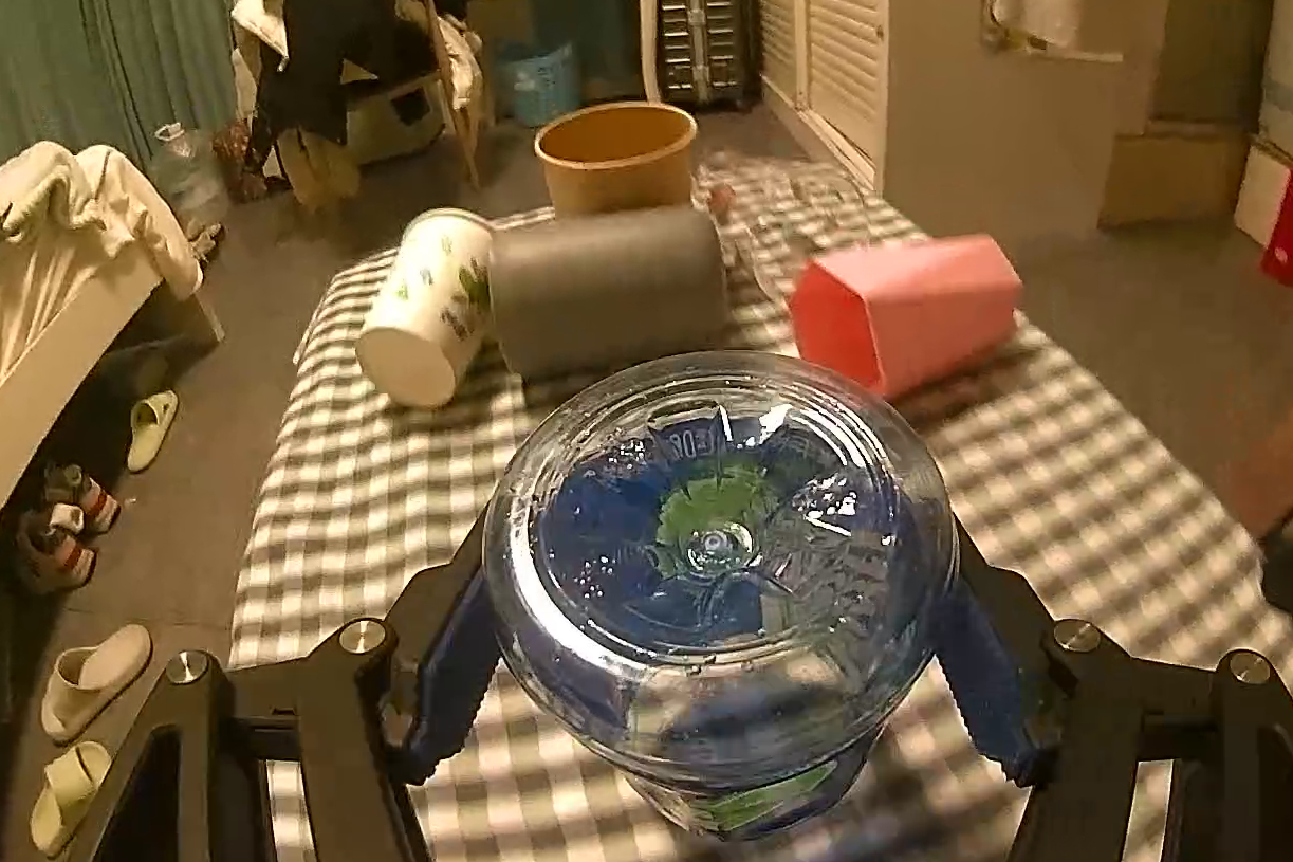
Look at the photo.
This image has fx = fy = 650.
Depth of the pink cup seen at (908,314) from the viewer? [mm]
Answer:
249
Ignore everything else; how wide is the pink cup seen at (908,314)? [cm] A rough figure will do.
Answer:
6
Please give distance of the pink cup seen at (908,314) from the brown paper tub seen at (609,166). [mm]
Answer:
156
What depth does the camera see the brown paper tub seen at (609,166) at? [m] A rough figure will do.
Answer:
0.30
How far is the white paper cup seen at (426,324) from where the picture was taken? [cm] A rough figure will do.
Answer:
27
